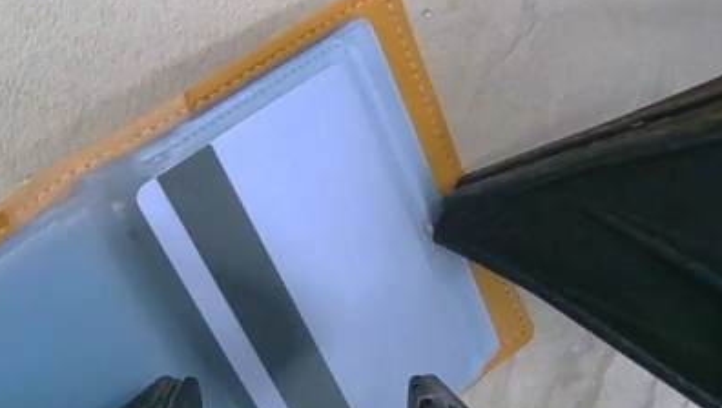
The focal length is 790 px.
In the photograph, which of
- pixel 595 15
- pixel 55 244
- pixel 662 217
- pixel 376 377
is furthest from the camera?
pixel 595 15

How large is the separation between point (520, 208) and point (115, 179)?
0.085m

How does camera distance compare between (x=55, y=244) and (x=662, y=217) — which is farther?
(x=662, y=217)

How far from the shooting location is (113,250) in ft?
0.470

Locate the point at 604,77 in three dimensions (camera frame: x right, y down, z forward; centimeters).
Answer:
(6.9, -3.6, 22.7)

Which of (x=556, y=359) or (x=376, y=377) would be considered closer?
(x=376, y=377)

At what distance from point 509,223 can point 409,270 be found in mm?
26

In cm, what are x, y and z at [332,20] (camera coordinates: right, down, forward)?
(-0.7, -4.1, 18.1)

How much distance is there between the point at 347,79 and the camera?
16.9cm

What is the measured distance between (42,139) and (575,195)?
0.352 feet

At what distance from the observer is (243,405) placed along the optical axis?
16.1 cm

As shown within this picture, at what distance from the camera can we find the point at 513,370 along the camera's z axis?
0.218 m

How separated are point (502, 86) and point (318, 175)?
0.067m

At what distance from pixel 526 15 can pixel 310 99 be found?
76 mm

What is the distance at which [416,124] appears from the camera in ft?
0.636

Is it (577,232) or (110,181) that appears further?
(577,232)

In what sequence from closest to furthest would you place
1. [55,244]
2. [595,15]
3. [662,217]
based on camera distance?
1. [55,244]
2. [662,217]
3. [595,15]

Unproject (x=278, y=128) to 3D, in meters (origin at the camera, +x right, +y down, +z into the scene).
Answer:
(-0.017, -0.015, 0.160)

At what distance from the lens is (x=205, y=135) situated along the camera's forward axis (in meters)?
0.152

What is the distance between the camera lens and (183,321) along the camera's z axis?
151 mm

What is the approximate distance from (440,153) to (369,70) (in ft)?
0.114

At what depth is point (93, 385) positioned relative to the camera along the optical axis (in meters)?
0.141

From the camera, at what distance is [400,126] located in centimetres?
17.9
